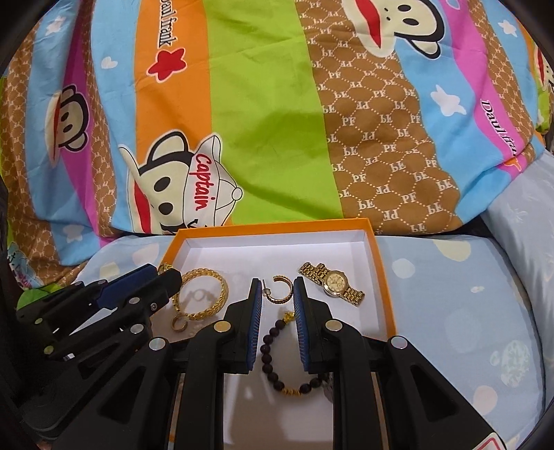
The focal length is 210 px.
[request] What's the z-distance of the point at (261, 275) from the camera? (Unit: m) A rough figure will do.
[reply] about 0.20 m
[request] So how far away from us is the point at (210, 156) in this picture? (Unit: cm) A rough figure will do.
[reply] about 27 cm
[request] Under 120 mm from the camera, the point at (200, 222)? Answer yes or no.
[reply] no
